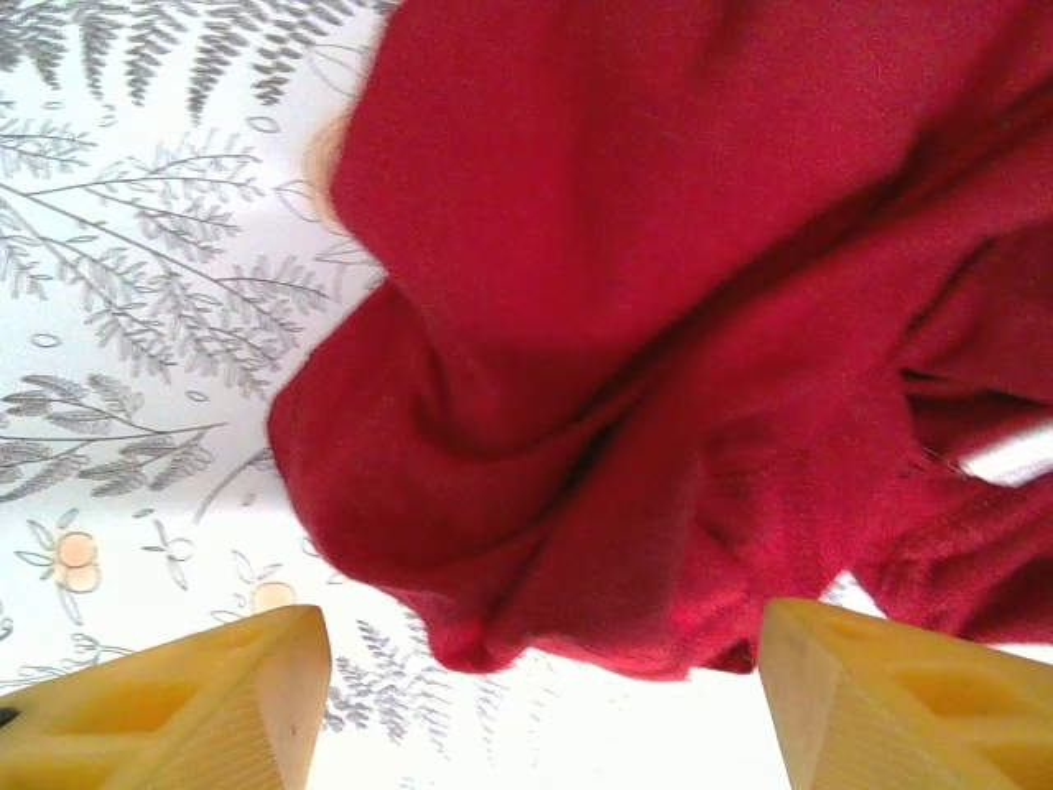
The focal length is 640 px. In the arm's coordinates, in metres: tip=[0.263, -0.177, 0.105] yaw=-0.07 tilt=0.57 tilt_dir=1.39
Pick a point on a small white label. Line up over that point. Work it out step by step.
Small white label: at (1014, 461)
Spot straight below the gripper: (526, 571)
Gap right in the picture ≈ 0.118 m
Gap up in the picture ≈ 0.023 m
Picture right, in the arm's axes = (cos(yaw), sin(yaw)) = (cos(-0.07), sin(-0.07)) = (0.998, -0.070)
Picture up, in the arm's axes = (-sin(yaw), cos(yaw)) = (0.070, 0.998)
Move = gap right × picture right + gap up × picture up = 0.118 × (0.998, -0.070) + 0.023 × (0.070, 0.998) = (0.119, 0.015) m
Goal = tip + move = (0.263, -0.177) + (0.119, 0.015) = (0.382, -0.162) m
Distance to move = √(0.119² + 0.015²) = 0.120 m
Lined up before the move (within 0.02 m)? 0.120 ≥ 0.02, so no
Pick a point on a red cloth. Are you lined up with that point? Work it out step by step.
Red cloth: at (696, 371)
Spot straight below the gripper: (526, 571)
Gap right in the picture ≈ 0.038 m
Gap up in the picture ≈ 0.045 m
Picture right, in the arm's axes = (cos(yaw), sin(yaw)) = (cos(-0.07), sin(-0.07)) = (0.998, -0.070)
Picture up, in the arm's axes = (-sin(yaw), cos(yaw)) = (0.070, 0.998)
Move = gap right × picture right + gap up × picture up = 0.038 × (0.998, -0.070) + 0.045 × (0.070, 0.998) = (0.041, 0.042) m
Goal = tip + move = (0.263, -0.177) + (0.041, 0.042) = (0.304, -0.135) m
Distance to move = √(0.041² + 0.042²) = 0.059 m
Lined up (within 0.02 m)? 0.059 ≥ 0.02, so no
